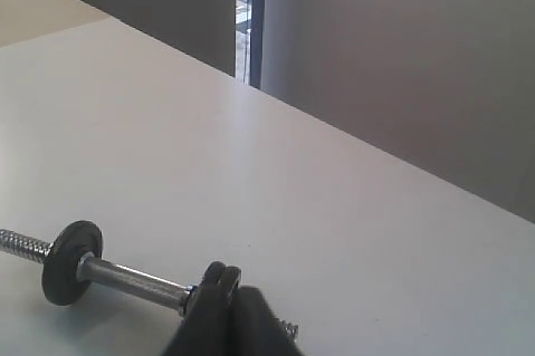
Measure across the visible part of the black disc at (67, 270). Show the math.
Real span ≈ 9.0 cm
Edges: (55, 302), (87, 220)
Apparent span = sqrt((87 - 55)^2 + (302 - 220)^2) = 88 px
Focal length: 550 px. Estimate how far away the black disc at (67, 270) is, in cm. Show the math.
Depth = focal length * real span / apparent span = 550 * 9.0 / 88 = 56.2 cm
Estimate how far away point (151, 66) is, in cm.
104.2
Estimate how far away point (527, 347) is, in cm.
55.4
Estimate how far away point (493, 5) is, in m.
1.156
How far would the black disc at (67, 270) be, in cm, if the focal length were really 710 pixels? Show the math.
Depth = focal length * real span / apparent span = 710 * 9.0 / 88 = 72.6 cm
